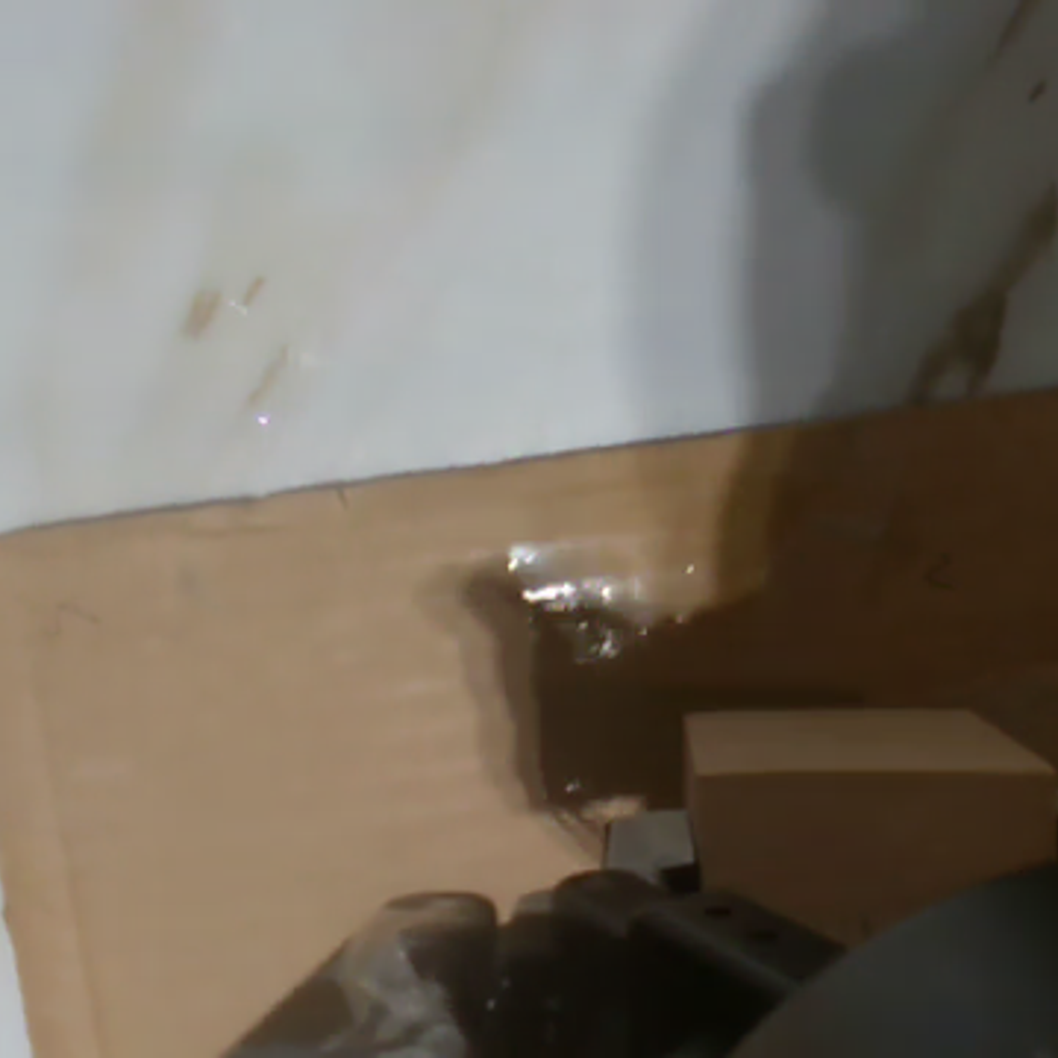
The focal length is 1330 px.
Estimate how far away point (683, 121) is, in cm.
24.4
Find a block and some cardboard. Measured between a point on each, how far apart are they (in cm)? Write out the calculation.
Block: at (865, 809), depth ≈ 16.5 cm
Cardboard: at (248, 706), depth ≈ 25.0 cm
Gap across the image ≈ 10.0 cm
Depth gap = 25.0 - 16.5 = 8.5 cm
Distance = sqrt(gap across the image^2 + depth gap^2) = sqrt(10.0^2 + 8.5^2) = 13.1 cm
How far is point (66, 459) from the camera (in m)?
0.25
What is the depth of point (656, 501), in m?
0.25
